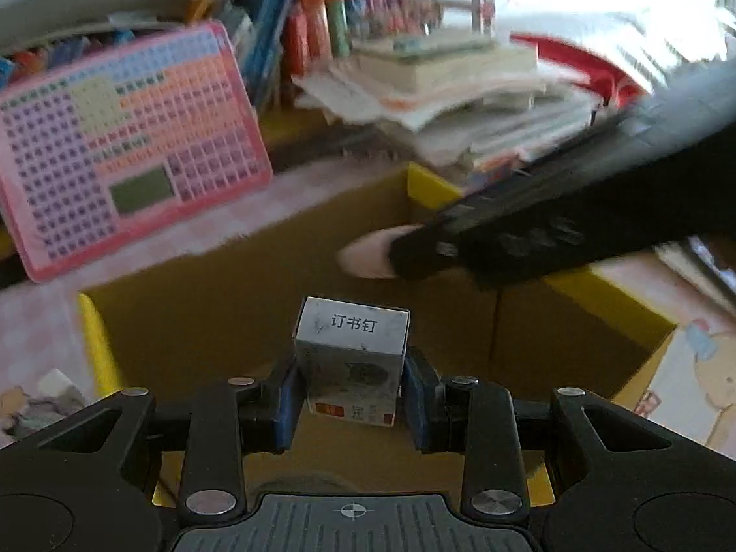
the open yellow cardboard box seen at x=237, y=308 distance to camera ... 32 cm
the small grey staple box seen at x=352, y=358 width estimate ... 3 cm
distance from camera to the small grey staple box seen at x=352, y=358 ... 13 cm
